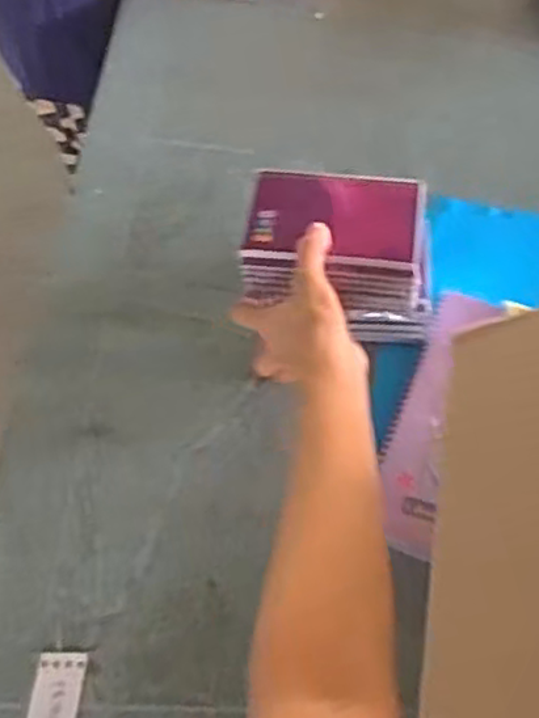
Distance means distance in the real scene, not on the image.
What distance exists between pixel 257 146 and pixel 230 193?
0.197 ft

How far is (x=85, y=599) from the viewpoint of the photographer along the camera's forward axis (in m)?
0.650

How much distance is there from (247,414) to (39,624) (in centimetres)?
21.0

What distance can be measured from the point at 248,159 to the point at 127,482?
13.65 inches

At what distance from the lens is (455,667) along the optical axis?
14.35 inches

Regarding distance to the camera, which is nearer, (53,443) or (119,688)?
(119,688)

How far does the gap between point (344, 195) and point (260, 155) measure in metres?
0.213

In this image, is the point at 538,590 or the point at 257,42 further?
the point at 257,42

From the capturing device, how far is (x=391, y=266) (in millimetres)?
614

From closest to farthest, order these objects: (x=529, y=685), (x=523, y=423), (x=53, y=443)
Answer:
(x=529, y=685), (x=523, y=423), (x=53, y=443)

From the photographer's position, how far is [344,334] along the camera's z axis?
22.55 inches

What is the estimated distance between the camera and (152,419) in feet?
2.308

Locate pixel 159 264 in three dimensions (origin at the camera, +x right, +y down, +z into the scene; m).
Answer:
(-0.102, -0.090, 0.789)

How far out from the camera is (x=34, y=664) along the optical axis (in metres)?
0.634

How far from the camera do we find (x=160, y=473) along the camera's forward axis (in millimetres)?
682

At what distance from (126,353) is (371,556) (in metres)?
0.342

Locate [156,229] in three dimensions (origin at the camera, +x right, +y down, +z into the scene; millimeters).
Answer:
(-108, -126, 809)

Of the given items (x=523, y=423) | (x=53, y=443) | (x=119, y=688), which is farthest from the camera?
(x=53, y=443)

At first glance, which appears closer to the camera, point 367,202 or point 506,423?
point 506,423

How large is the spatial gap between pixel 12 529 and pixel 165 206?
0.329m

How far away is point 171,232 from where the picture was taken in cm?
80.8

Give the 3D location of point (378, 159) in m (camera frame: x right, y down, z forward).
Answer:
(0.106, -0.195, 0.793)

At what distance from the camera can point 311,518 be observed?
0.468m
